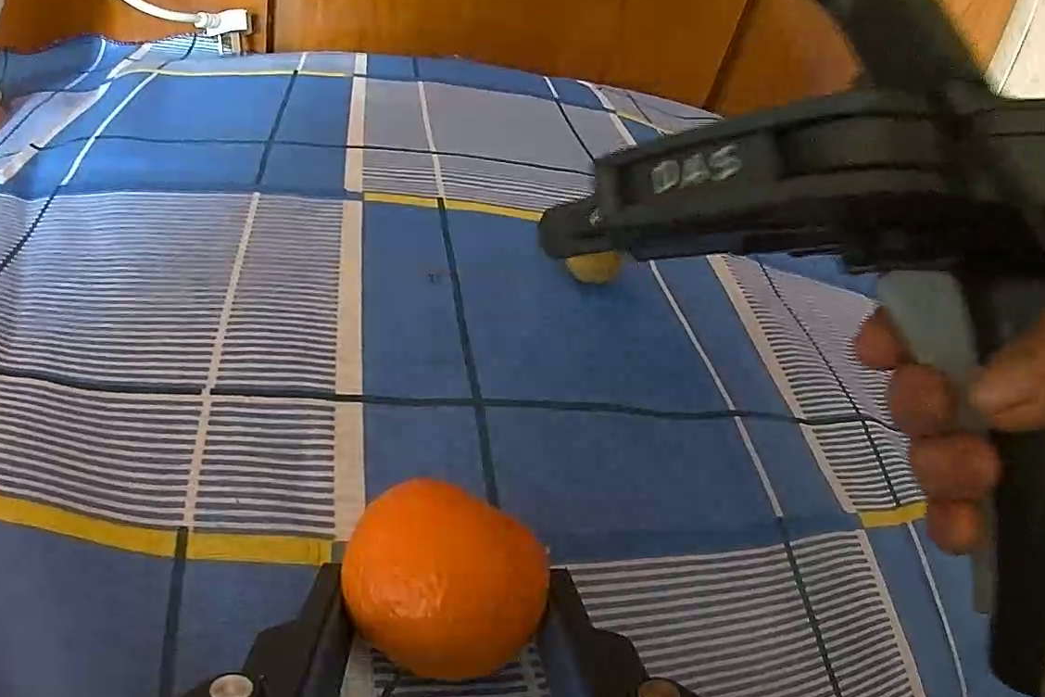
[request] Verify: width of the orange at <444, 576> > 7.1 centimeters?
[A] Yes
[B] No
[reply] [B]
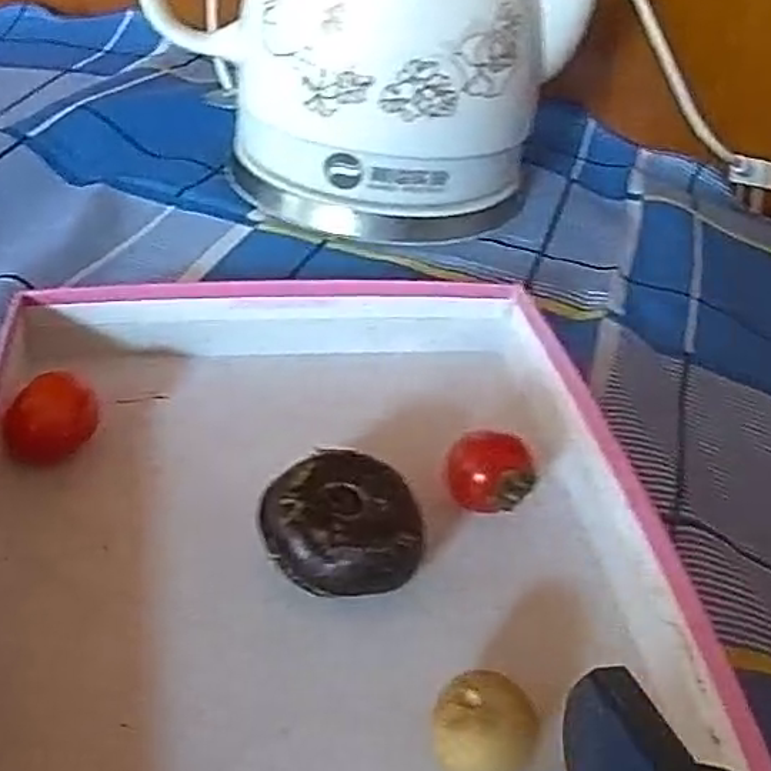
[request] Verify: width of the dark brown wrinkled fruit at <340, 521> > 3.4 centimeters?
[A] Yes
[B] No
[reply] [A]
